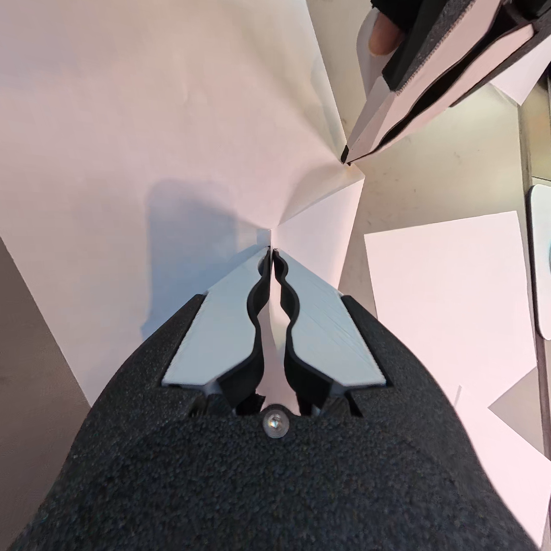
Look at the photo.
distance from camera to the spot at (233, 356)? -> Roughly 0.071 meters.
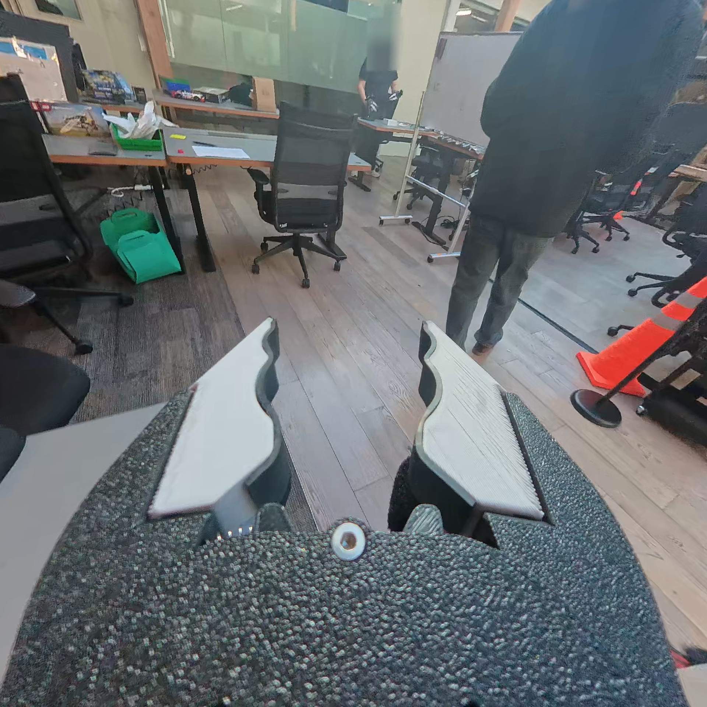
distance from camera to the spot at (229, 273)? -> Roughly 2.121 meters.
